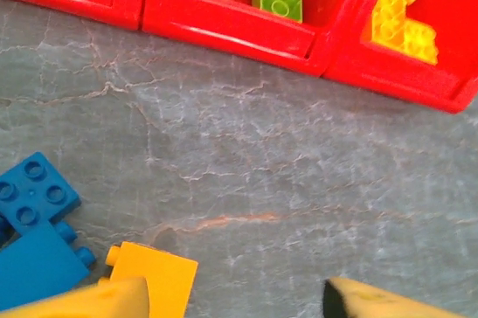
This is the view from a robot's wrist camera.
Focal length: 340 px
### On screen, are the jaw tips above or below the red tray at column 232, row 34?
below

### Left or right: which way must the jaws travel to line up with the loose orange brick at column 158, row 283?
left

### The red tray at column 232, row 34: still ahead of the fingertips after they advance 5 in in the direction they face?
yes

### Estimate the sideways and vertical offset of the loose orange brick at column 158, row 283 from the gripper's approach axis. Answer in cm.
3.5 cm left, then 4.8 cm down

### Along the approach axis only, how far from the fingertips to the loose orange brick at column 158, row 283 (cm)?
around 5.5 cm

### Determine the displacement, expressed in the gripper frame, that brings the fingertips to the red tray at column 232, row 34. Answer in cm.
0.1 cm left, then 5.6 cm up, then 15.3 cm forward

